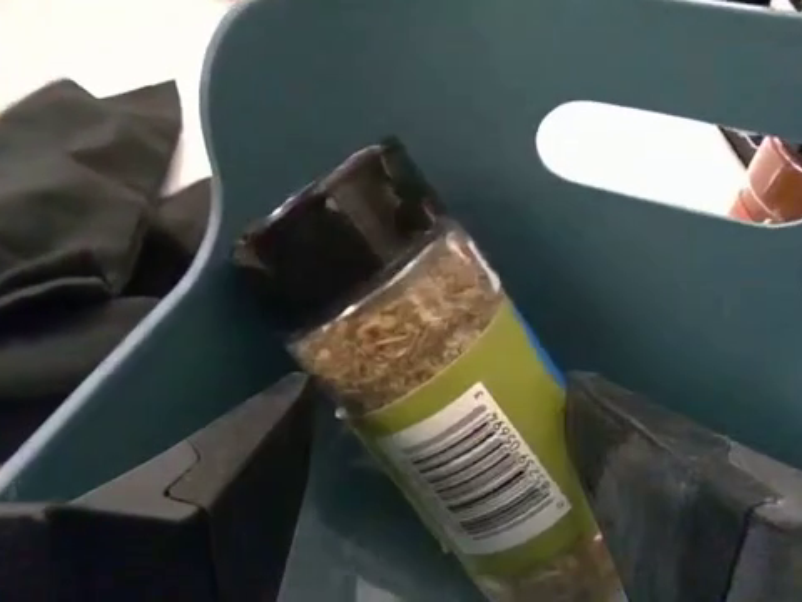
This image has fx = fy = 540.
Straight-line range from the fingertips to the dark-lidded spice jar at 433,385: 14 millimeters.
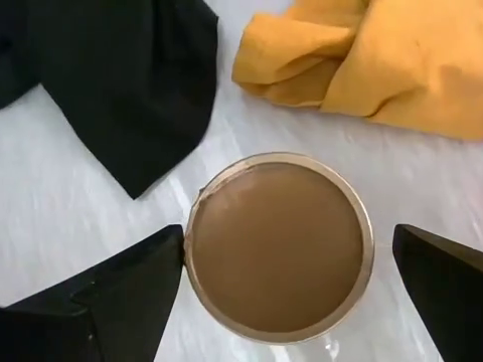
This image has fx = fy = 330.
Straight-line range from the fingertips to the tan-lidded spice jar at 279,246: 8 millimeters.
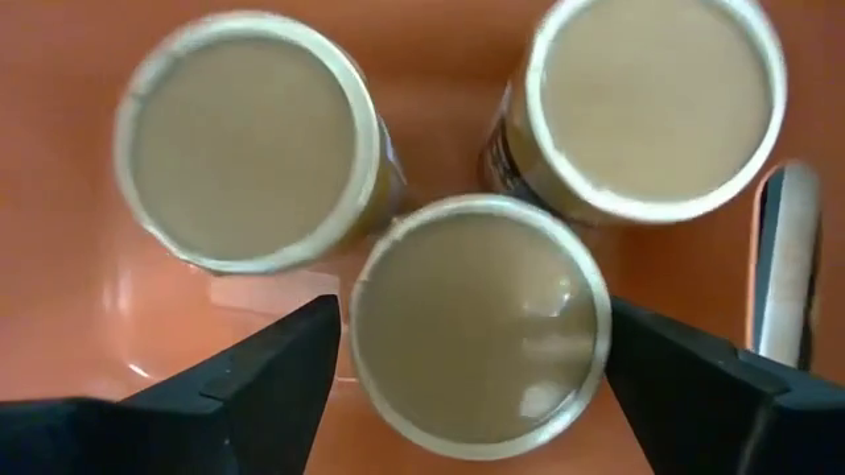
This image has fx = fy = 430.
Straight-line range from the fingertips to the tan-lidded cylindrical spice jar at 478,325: 15 millimeters.
